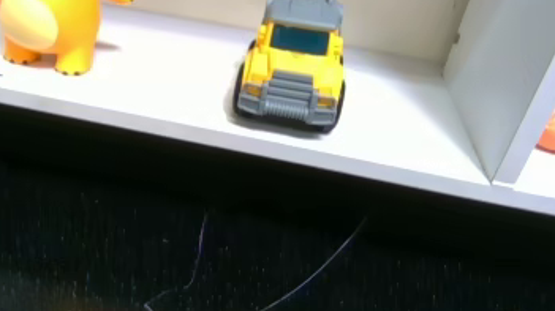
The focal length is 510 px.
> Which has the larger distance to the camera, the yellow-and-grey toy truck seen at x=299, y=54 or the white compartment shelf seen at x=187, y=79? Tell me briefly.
My answer is the white compartment shelf.
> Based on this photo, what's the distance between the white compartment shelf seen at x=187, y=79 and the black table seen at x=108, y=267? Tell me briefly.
The distance is about 5.4 inches.
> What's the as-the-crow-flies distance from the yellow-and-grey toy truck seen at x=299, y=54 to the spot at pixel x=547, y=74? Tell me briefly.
~5.0 inches
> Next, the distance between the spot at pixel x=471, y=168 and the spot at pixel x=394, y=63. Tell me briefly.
Straight line: 6.0 inches.
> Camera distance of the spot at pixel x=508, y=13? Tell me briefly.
13.6 inches or so.
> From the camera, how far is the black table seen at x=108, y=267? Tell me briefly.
12.4 inches.
